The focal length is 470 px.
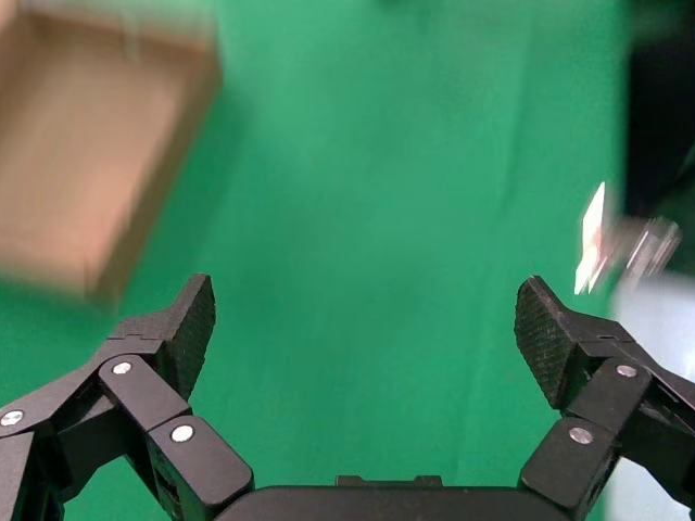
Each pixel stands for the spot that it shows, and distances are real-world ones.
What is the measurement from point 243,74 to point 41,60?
186mm

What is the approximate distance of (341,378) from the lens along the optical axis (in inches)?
13.19

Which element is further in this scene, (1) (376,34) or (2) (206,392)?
(1) (376,34)

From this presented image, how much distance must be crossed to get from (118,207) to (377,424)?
0.869 ft

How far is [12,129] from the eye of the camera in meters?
0.401

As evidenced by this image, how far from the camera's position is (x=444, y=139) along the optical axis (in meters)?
0.423

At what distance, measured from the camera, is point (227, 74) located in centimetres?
43.8

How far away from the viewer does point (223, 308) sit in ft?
1.144

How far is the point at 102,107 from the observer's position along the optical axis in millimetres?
414

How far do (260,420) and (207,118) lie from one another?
26.1cm

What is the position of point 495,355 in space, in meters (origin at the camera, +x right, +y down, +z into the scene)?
(0.109, 0.070, 0.349)

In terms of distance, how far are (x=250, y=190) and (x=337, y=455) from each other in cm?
21.5

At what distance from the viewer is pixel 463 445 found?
1.057 feet

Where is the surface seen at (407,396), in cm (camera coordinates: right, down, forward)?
(4.2, 9.6, 33.3)

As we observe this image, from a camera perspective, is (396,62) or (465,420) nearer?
(465,420)

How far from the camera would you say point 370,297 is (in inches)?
14.15

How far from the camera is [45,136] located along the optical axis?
40.0 cm

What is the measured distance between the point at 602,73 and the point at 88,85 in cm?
48.8

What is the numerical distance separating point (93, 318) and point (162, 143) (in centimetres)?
14.0

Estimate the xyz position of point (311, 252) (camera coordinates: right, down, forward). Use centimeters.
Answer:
(-2.9, -0.6, 37.1)
